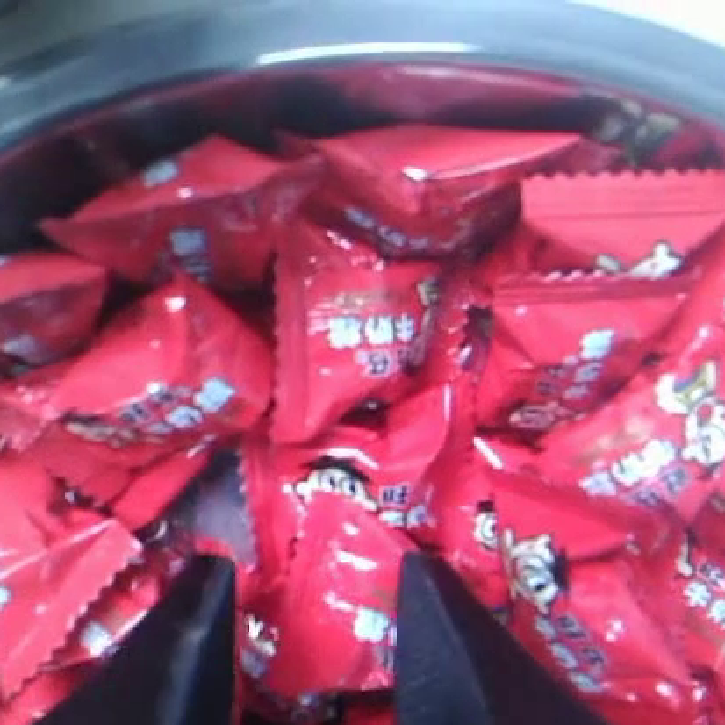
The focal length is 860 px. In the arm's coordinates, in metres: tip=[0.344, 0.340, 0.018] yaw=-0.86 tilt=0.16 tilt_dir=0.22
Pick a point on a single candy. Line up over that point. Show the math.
Single candy: pixel (332, 617)
Where the gripper would land: (317, 597)
Error right in the picture: about 0.002 m
Error up in the picture: about -0.003 m
Picture right, in the arm's axes = (cos(yaw), sin(yaw)) = (cos(-0.86), sin(-0.86)) = (0.652, -0.758)
Picture up, in the arm's axes = (-sin(yaw), cos(yaw)) = (0.758, 0.652)
Move = error right * picture right + error up * picture up = 0.002 * (0.652, -0.758) + (-0.003) * (0.758, 0.652) = (-0.001, -0.003) m
New position = tip + move = (0.344, 0.340) + (-0.001, -0.003) = (0.343, 0.337) m
Length of the move = sqrt((-0.001)^2 + (-0.003)^2) = 0.003 m
Lined up to begin with (within 0.02 m)? 0.003 < 0.02, so yes
